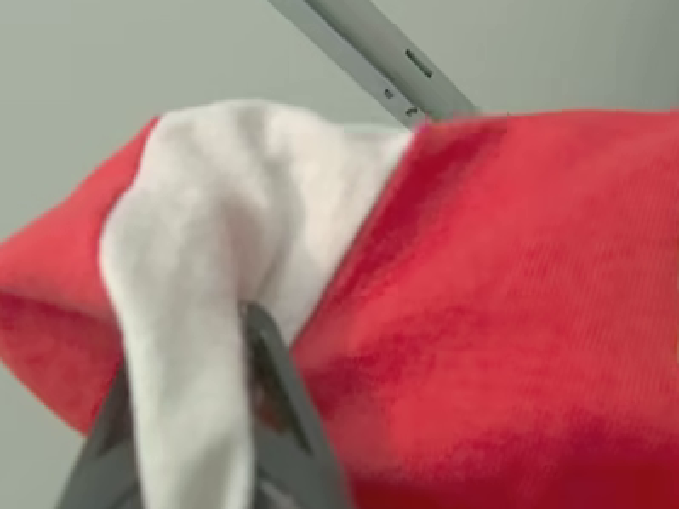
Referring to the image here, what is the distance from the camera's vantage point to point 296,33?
0.716 metres

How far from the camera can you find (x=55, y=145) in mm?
542

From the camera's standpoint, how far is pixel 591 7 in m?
1.004

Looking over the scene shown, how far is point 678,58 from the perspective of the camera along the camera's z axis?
1097 millimetres

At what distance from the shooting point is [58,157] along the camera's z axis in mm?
542

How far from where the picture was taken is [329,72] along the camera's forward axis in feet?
2.392

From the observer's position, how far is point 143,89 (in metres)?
0.594

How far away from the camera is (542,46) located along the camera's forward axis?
937 millimetres

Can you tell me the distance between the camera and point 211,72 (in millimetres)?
637
